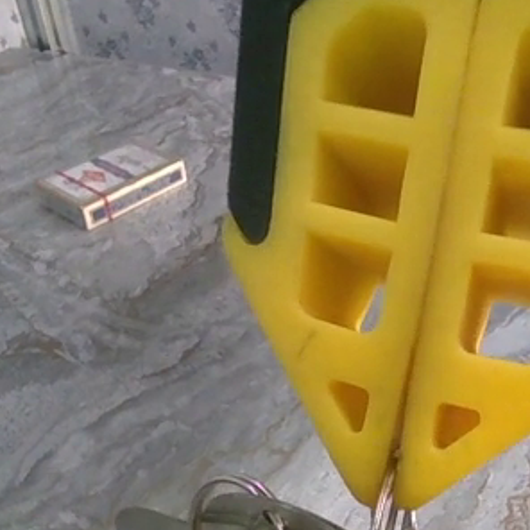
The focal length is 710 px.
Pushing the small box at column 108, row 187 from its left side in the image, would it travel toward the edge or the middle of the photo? the middle
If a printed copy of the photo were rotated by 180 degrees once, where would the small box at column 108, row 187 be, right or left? right
